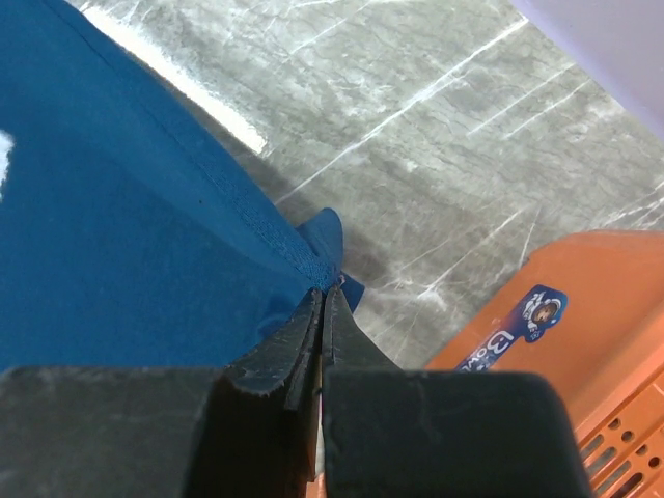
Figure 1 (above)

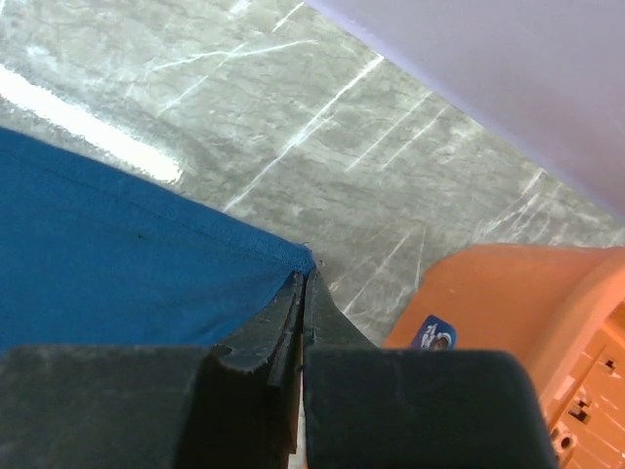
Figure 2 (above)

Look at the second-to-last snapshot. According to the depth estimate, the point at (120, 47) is 27.7 cm from the camera.
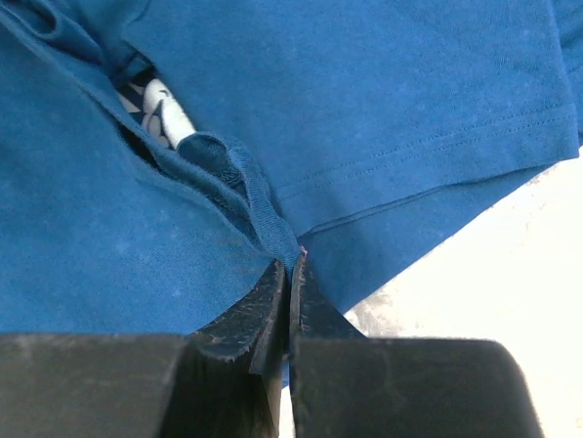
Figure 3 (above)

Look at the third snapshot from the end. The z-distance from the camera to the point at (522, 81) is 29.0 cm.
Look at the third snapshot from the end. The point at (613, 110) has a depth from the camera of 29.5 cm.
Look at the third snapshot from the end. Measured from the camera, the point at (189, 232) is 26.3 cm away.
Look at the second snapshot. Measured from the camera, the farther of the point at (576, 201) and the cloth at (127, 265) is the point at (576, 201).
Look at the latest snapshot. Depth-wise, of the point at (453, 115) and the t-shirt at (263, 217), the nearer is the t-shirt at (263, 217).
